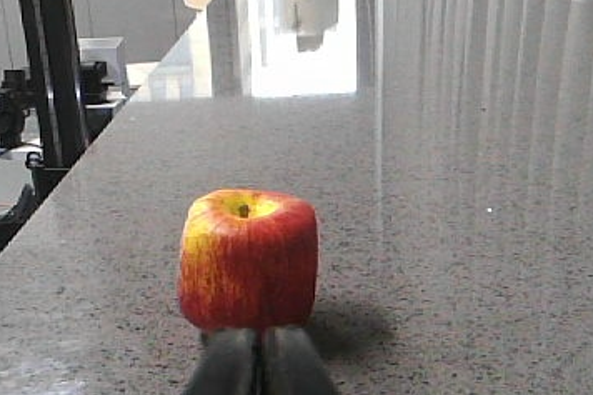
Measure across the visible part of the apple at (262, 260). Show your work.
True span ~ 6.1 cm
Edges: (180, 260), (318, 260)
Apparent span = 318 - 180 = 138 px
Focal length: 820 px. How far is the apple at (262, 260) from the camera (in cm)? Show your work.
Distance = focal length * true span / apparent span = 820 * 6.1 / 138 = 36.2 cm
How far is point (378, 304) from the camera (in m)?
0.410
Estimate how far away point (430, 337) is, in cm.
37.5
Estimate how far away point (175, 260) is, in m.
0.478
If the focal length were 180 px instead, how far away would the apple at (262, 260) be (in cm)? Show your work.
Distance = focal length * true span / apparent span = 180 * 6.1 / 138 = 8.0 cm
